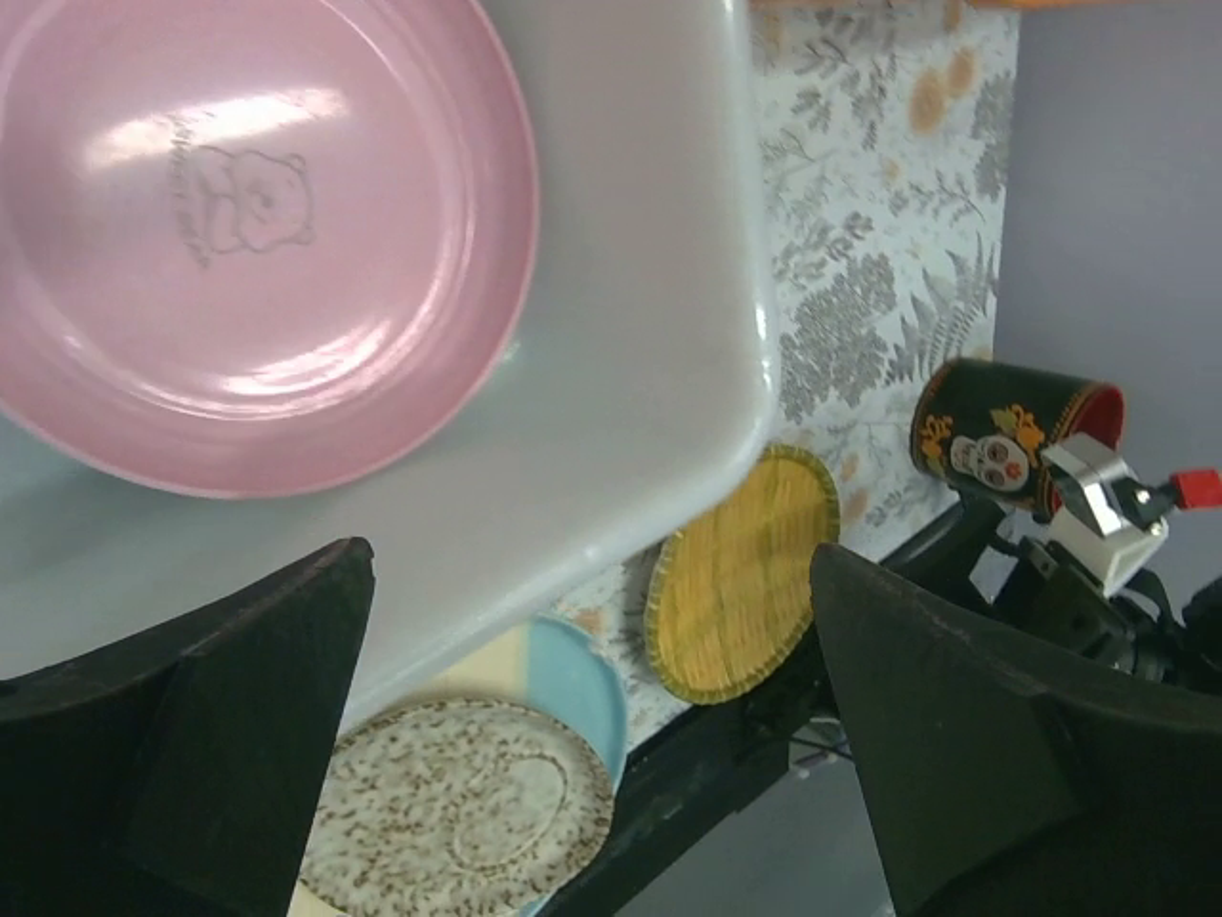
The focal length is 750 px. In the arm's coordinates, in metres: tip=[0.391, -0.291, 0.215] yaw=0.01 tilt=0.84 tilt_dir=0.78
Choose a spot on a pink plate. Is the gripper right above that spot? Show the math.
Pink plate: pixel (270, 201)
Where the gripper would land: (308, 395)
Gap right in the image ≈ -0.003 m
Gap up in the image ≈ 0.067 m
Image right, in the arm's axes = (cos(yaw), sin(yaw)) = (cos(0.01), sin(0.01)) = (1.000, 0.010)
Image up, in the arm's axes = (-sin(yaw), cos(yaw)) = (-0.010, 1.000)
Move = gap right × image right + gap up × image up = -0.003 × (1.000, 0.010) + 0.067 × (-0.010, 1.000) = (-0.004, 0.067) m
Target = tip + move = (0.391, -0.291) + (-0.004, 0.067) = (0.387, -0.224) m
Distance to move = √((-0.004)² + 0.067²) = 0.067 m
Lined up (within 0.02 m)? 0.067 ≥ 0.02, so no
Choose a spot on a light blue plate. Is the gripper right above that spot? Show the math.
Light blue plate: pixel (575, 686)
Where the gripper would land: (308, 395)
Gap right in the image ≈ 0.105 m
Gap up in the image ≈ -0.163 m
Image right, in the arm's axes = (cos(yaw), sin(yaw)) = (cos(0.01), sin(0.01)) = (1.000, 0.010)
Image up, in the arm's axes = (-sin(yaw), cos(yaw)) = (-0.010, 1.000)
Move = gap right × image right + gap up × image up = 0.105 × (1.000, 0.010) + (-0.163) × (-0.010, 1.000) = (0.107, -0.162) m
Target = tip + move = (0.391, -0.291) + (0.107, -0.162) = (0.498, -0.453) m
Distance to move = √(0.107² + (-0.162)²) = 0.194 m
Lined up (within 0.02 m)? 0.194 ≥ 0.02, so no
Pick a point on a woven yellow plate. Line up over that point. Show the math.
Woven yellow plate: pixel (728, 612)
Where the gripper would land: (308, 395)
Gap right in the image ≈ 0.258 m
Gap up in the image ≈ -0.192 m
Image right, in the arm's axes = (cos(yaw), sin(yaw)) = (cos(0.01), sin(0.01)) = (1.000, 0.010)
Image up, in the arm's axes = (-sin(yaw), cos(yaw)) = (-0.010, 1.000)
Move = gap right × image right + gap up × image up = 0.258 × (1.000, 0.010) + (-0.192) × (-0.010, 1.000) = (0.260, -0.189) m
Target = tip + move = (0.391, -0.291) + (0.260, -0.189) = (0.651, -0.480) m
Distance to move = √(0.260² + (-0.189)²) = 0.321 m
Already lined up (within 0.02 m)? 0.321 ≥ 0.02, so no
